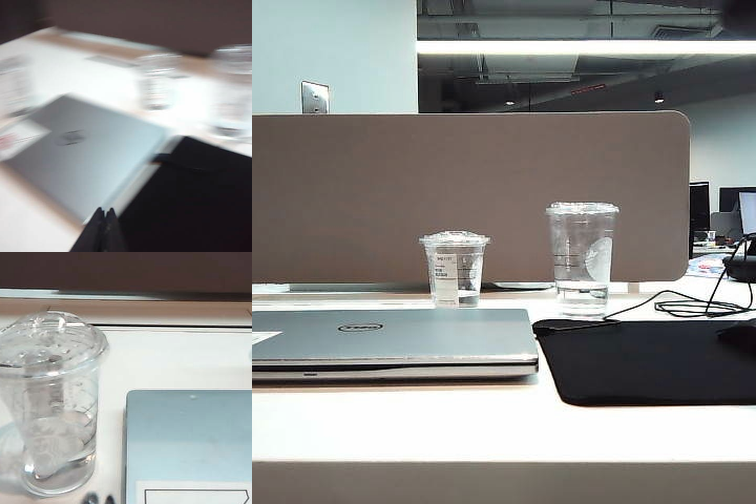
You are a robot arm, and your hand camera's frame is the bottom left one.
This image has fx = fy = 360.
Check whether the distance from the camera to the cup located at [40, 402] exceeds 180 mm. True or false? true
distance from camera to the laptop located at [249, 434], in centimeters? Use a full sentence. Along the camera's viewing axis, the laptop located at [249, 434] is 33.6 cm out.
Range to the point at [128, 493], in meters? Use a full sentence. From the viewpoint of this photo, the point at [128, 493] is 0.278 m away.
